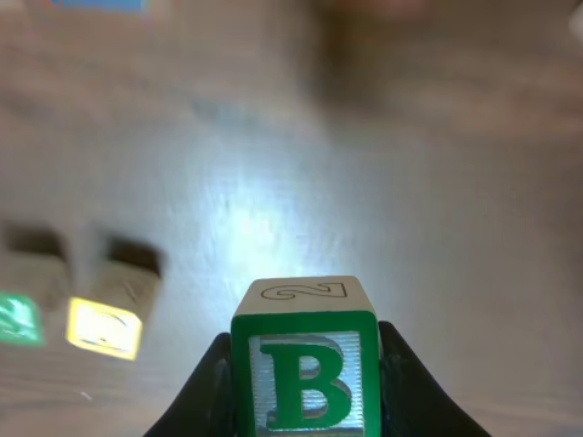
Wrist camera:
the point at column 490, row 322 range from camera = 21 cm.
far object the point at column 406, row 51 vs the bench at pixel column 479, row 231 = The bench at pixel column 479, row 231.
distance between the bench at pixel column 479, row 231 and the green-faced cube at pixel column 1, row 312 = 22 cm.
viewer distance to the green-faced cube at pixel column 1, row 312 = 17 cm.
